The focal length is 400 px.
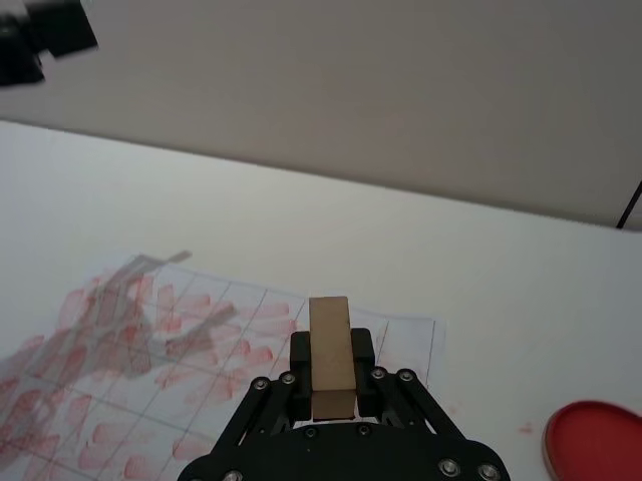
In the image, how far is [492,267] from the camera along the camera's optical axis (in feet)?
1.007

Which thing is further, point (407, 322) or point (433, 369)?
point (407, 322)

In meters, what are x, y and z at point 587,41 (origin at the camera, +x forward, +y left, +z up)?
(0.298, -0.202, 0.152)

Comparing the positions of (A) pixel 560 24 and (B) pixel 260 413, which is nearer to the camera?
(B) pixel 260 413

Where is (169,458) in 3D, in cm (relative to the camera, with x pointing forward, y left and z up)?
(21.7, 8.6, -12.1)

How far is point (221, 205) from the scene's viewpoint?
37.2 centimetres

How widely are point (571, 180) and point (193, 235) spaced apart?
0.344 meters

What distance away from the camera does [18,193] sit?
400mm

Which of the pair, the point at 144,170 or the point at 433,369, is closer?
the point at 433,369

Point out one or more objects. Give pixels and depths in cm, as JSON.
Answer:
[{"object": "flat red disc", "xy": [595, 434], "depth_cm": 21.1}]

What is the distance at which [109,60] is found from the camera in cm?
45.1

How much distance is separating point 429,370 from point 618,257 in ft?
0.621

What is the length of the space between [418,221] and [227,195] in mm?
183

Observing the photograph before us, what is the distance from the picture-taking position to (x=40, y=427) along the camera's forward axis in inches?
9.19

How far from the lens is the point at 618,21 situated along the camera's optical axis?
28.6 centimetres

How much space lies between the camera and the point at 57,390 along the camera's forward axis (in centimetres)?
25.0

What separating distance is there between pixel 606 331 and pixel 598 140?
16.6cm

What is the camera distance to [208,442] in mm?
222
